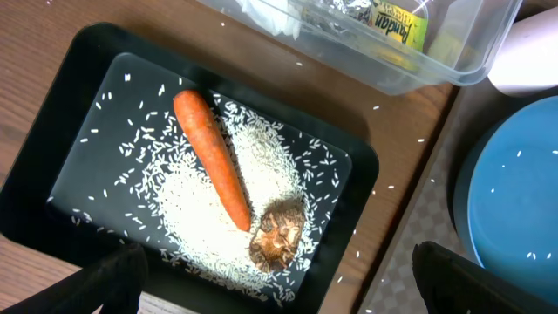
How far is point 447,174 from point 197,174? Give it in inches. -> Point 197,174 lies at a distance from point 447,174 of about 9.9 in.
what depth is point 447,174 at
Give it in inches. -> In camera coordinates, point 447,174 has a depth of 11.4 in.
Need depth of point 335,151 from the camera. Give it in inches. -> In this image, the depth of point 335,151 is roughly 11.0 in.
